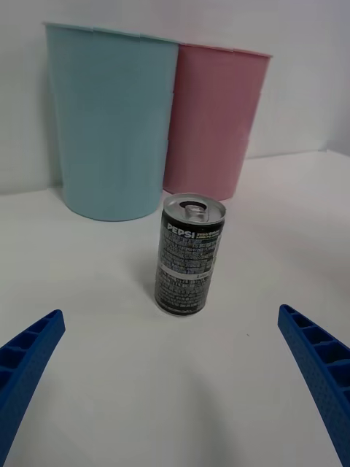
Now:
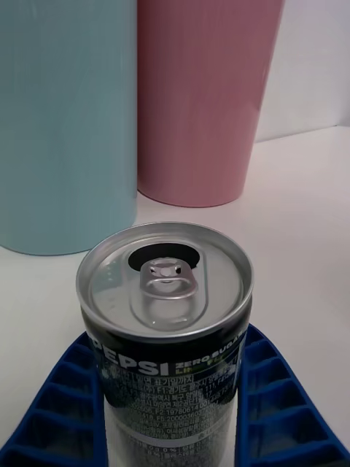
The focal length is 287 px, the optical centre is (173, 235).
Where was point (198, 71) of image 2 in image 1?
[208, 112]
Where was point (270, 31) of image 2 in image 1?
[256, 90]
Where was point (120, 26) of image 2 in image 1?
[166, 90]
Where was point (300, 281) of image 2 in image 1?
[263, 246]
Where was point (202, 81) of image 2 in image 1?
[210, 118]
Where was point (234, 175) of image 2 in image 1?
[229, 180]
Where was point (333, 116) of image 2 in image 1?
[318, 141]
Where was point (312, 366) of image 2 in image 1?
[259, 283]
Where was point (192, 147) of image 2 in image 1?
[201, 159]
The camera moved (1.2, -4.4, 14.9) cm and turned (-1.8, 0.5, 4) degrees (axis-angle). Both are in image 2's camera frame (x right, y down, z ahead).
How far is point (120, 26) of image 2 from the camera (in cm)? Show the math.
In image 1: (166, 90)
Lens distortion: small
With the camera's turn undone = (166, 90) rotated by (1.8, -0.5, -4) degrees = (153, 79)
Parallax in y = 79 - 26 = 53 px
Pixels from centre = 79 - 235 = -156 px
Depth = (focal length · move down - pixels from centre · move ahead) / parallax = (287 · (-4.4) - (-156) · 14.9) / 53 = (-1262.8 - (-2324.4)) / 53 = 1061.6 / 53 = 20.0 cm
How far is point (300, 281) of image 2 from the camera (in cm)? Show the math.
In image 1: (263, 246)
Lens distortion: small
With the camera's turn undone = (263, 246) rotated by (1.8, -0.5, -4) degrees = (260, 231)
Parallax in y = 231 - 281 = -50 px
Pixels from centre = 231 - 235 = -4 px
Depth = (focal length · move down - pixels from centre · move ahead) / parallax = (287 · (-4.4) - (-4) · 14.9) / (-50) = (-1262.8 - (-59.6)) / (-50) = -1203.2 / (-50) = 24.1 cm
